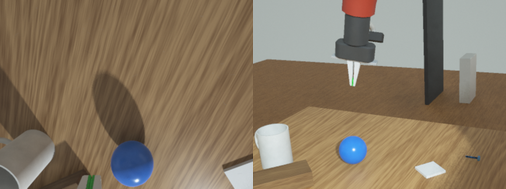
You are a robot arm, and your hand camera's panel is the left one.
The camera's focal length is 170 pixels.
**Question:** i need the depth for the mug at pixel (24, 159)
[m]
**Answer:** Approximately 0.265 m.

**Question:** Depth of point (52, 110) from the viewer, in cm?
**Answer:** I'd estimate 30.6 cm.

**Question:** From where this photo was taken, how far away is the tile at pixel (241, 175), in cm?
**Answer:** That's 28.0 cm.

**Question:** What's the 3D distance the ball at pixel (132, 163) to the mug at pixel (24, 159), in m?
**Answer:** Estimated: 0.165 m.

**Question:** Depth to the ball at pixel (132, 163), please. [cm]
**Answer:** Close to 24.1 cm.

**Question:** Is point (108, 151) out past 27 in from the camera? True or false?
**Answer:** False.

